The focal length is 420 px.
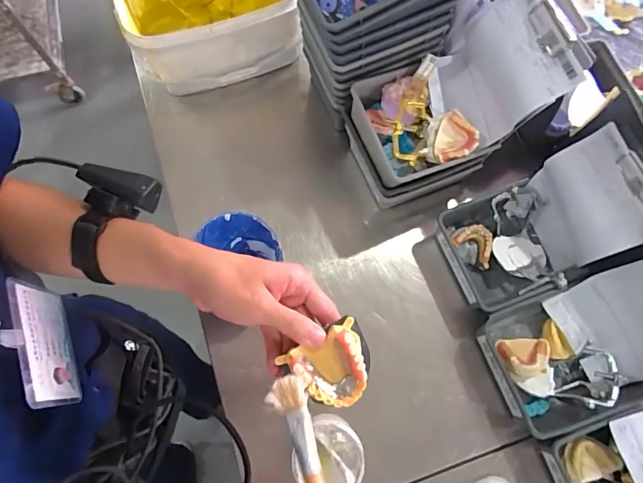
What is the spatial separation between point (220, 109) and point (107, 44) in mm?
1654

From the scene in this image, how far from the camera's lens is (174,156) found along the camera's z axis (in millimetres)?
772

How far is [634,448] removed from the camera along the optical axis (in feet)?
1.727

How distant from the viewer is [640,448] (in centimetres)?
52.7

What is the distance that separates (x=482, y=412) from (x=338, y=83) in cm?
50.2

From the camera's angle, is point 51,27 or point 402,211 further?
point 51,27

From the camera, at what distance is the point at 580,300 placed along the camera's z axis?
23.49 inches

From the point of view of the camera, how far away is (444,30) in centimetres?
57.2

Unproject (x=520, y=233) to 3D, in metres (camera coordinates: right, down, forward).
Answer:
(0.309, -0.012, 0.665)

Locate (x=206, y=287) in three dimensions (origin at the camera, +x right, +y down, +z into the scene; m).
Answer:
(-0.092, 0.037, 0.337)

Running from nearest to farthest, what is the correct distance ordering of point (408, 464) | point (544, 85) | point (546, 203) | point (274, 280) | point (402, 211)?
1. point (274, 280)
2. point (544, 85)
3. point (408, 464)
4. point (546, 203)
5. point (402, 211)

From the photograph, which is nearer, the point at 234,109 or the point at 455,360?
the point at 455,360

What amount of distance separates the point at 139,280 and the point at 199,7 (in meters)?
0.598

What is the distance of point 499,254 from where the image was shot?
634 millimetres

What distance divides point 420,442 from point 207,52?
642 millimetres

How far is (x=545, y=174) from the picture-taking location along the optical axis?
0.603 m

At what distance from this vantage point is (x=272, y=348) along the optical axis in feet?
1.208

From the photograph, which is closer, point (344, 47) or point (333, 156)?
point (344, 47)

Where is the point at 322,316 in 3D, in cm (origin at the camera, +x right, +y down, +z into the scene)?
(0.0, 6.4, 35.9)

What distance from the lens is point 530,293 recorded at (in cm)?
58.8

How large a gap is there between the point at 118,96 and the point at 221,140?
1227 millimetres

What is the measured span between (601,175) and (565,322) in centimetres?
20.4

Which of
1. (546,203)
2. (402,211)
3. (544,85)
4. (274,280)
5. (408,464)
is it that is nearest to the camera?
(274,280)
